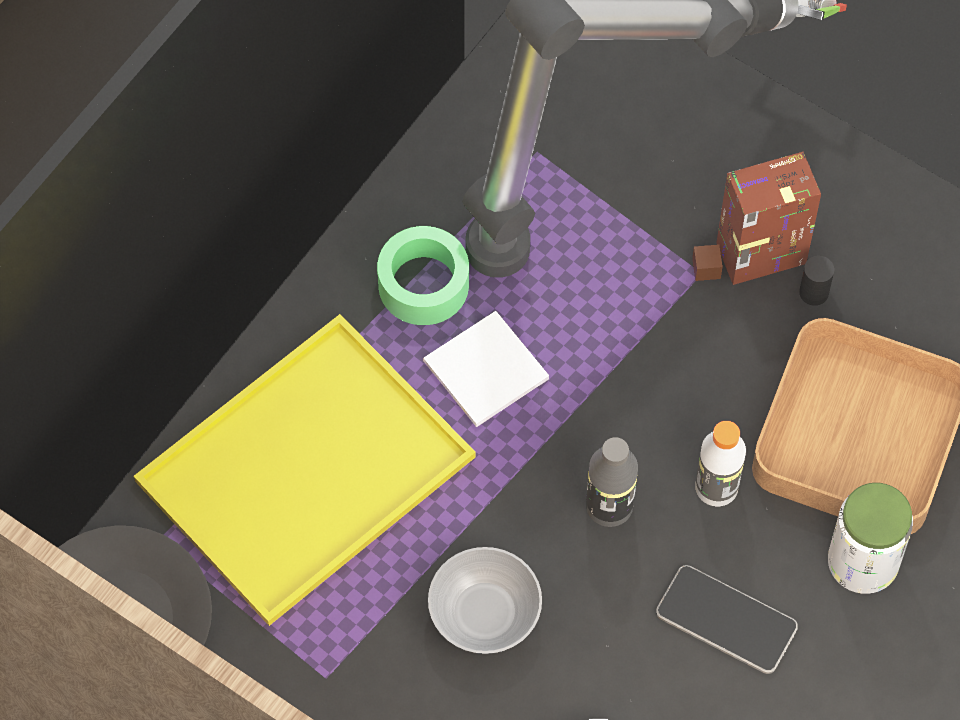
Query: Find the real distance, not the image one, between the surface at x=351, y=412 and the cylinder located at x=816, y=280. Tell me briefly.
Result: I'd say 0.58 m.
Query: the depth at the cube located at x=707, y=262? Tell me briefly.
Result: Roughly 3.74 m from the viewpoint.
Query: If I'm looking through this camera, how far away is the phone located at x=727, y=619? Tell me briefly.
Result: Roughly 3.56 m.
